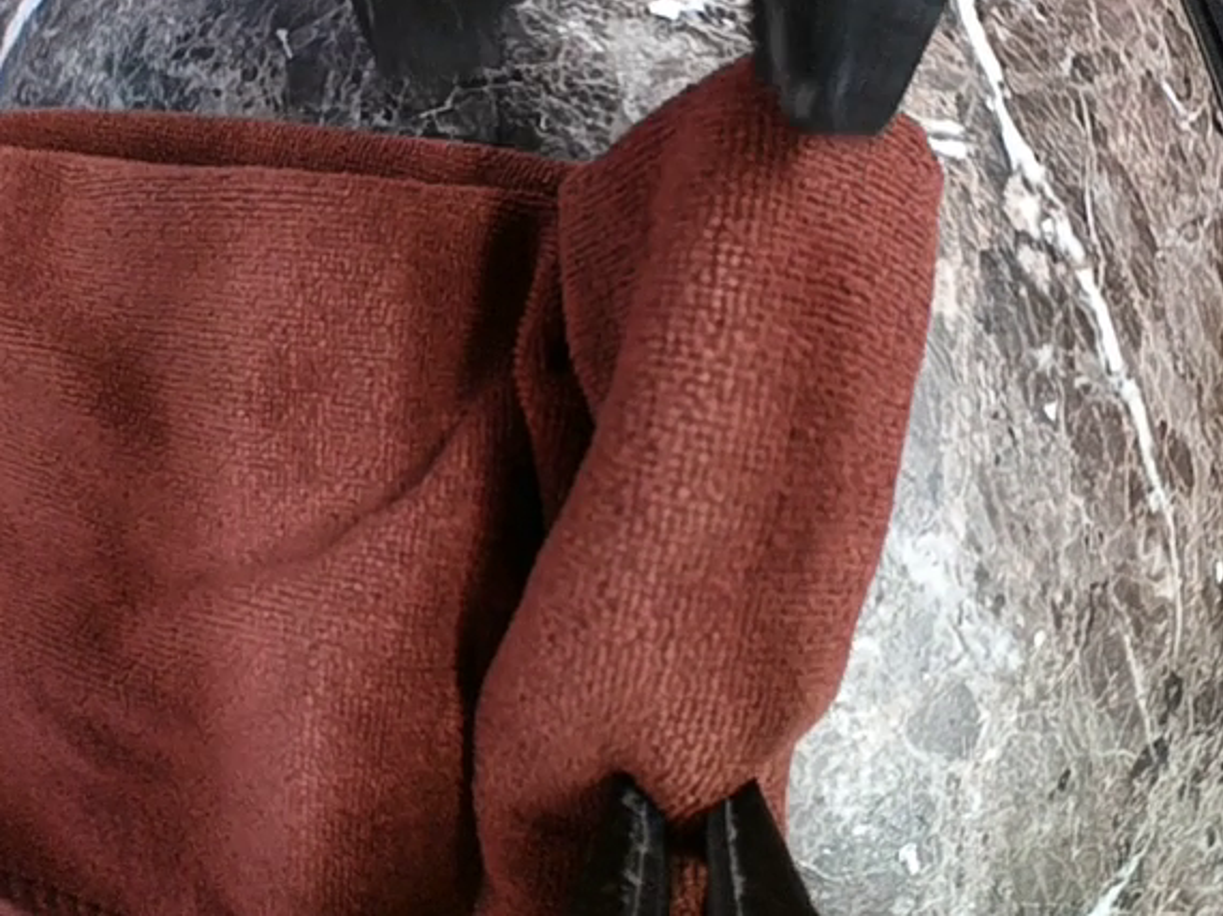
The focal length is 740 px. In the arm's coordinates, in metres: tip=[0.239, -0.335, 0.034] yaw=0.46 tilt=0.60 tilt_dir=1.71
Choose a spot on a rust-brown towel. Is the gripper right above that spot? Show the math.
Rust-brown towel: at (445, 481)
Spot straight below the gripper: (656, 744)
Error right in the image ~ -0.031 m
Error up in the image ~ 0.045 m
Image right, in the arm's axes = (cos(yaw), sin(yaw)) = (cos(0.46), sin(0.46)) = (0.896, 0.444)
Image up, in the arm's axes = (-sin(yaw), cos(yaw)) = (-0.444, 0.896)
Move = error right * image right + error up * image up = -0.031 * (0.896, 0.444) + 0.045 * (-0.444, 0.896) = (-0.048, 0.027) m
Target = tip + move = (0.239, -0.335) + (-0.048, 0.027) = (0.191, -0.308) m
Distance to move = sqrt((-0.048)**2 + 0.027**2) = 0.055 m
Lined up (within 0.02 m)? 0.055 >= 0.02, so no
